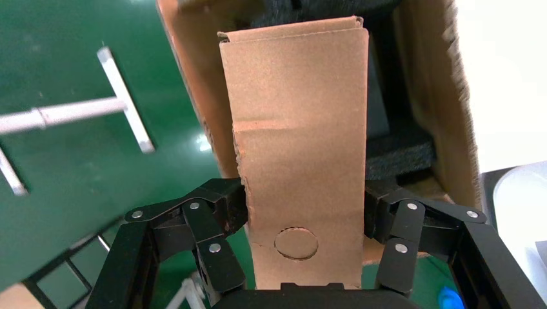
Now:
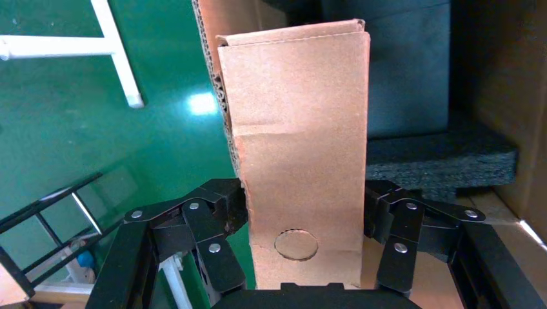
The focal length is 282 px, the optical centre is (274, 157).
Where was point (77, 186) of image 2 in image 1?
[101, 230]
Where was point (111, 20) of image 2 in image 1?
[120, 80]
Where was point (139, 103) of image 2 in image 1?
[150, 148]
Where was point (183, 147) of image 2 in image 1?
[192, 182]
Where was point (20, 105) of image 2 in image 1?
[47, 164]
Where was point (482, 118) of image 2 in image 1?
[414, 120]
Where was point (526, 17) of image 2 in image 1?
[412, 49]
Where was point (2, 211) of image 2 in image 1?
[33, 264]
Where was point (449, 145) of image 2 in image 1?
[388, 144]
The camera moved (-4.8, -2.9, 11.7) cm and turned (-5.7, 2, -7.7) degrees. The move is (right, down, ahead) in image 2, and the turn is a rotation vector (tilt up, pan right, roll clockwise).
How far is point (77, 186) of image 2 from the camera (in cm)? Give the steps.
In image 1: (101, 230)
Lens distortion: small
Corrected for the turn = (101, 230) rotated by (5.7, -2, 7.7) degrees = (84, 178)
Disparity in y = 178 - 186 = -8 px, too small to triangulate
Estimated depth ≈ 128.8 cm
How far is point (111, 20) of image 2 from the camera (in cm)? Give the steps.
In image 1: (120, 80)
Lens distortion: small
Corrected for the turn = (120, 80) rotated by (5.7, -2, 7.7) degrees = (115, 25)
Disparity in y = 25 - 20 = 5 px, too small to triangulate
Estimated depth ≈ 99.6 cm
